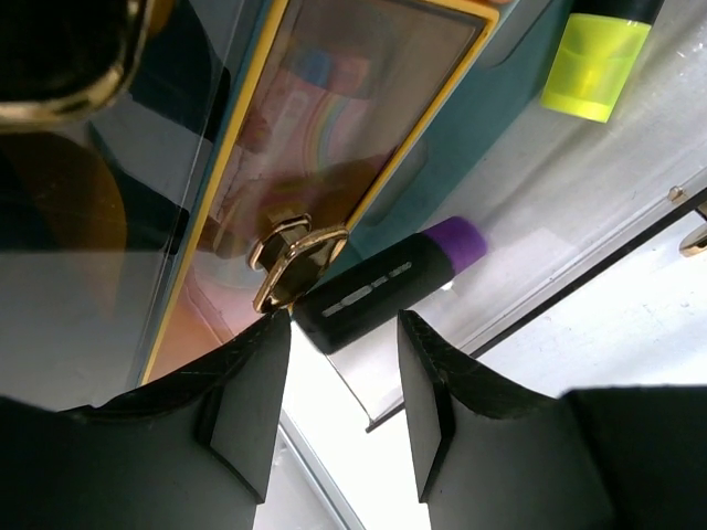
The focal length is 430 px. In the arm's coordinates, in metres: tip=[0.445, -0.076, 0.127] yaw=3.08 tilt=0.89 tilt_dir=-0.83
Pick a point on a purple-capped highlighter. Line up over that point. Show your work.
Purple-capped highlighter: pixel (367, 295)
Spot straight below the gripper: (339, 318)
Error right in the image ≈ 0.001 m
Error up in the image ≈ 0.004 m
Image right, in the arm's axes = (cos(yaw), sin(yaw)) = (cos(3.08), sin(3.08)) = (-0.998, 0.062)
Image up, in the arm's axes = (-sin(yaw), cos(yaw)) = (-0.062, -0.998)
Move = error right × image right + error up × image up = 0.001 × (-0.998, 0.062) + 0.004 × (-0.062, -0.998) = (-0.001, -0.004) m
Goal = tip + move = (0.445, -0.076) + (-0.001, -0.004) = (0.444, -0.080) m
Length of the move = √((-0.001)² + (-0.004)²) = 0.004 m
Lined up before the move (within 0.02 m)? 0.004 < 0.02, so yes
